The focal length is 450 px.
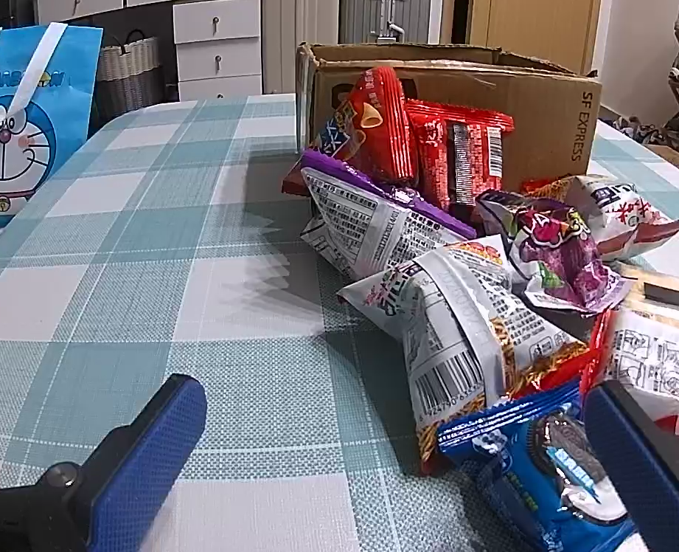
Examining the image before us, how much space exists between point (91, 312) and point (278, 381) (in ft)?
0.480

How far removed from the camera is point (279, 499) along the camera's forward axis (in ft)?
0.610

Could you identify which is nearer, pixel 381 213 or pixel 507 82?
pixel 381 213

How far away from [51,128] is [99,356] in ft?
1.677

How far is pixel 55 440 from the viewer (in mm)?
198

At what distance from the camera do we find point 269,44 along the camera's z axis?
2.087 meters

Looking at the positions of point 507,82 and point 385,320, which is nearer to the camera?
point 385,320

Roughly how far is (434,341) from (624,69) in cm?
344.8

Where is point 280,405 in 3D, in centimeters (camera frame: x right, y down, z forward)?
(-3.2, 6.8, 23.3)

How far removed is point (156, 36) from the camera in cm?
202.8

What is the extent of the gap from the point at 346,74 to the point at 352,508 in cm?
28.1

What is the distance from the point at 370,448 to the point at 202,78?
2343mm

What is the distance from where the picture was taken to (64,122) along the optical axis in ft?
1.899

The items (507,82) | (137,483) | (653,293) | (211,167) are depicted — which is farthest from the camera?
(211,167)

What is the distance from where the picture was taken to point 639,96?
247.6cm

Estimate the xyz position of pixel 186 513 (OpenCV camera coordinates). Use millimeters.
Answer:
(-71, 106, 177)

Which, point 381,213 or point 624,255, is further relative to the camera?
point 624,255

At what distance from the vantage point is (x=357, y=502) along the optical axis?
0.612 ft

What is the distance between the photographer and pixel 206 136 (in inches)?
23.64

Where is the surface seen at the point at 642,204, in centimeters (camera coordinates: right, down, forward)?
(24.5, -5.7, 30.7)

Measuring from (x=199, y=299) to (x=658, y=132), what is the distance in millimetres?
2868

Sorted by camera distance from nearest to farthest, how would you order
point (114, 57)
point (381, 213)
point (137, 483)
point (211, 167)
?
1. point (137, 483)
2. point (381, 213)
3. point (211, 167)
4. point (114, 57)

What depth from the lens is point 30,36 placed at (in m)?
0.515
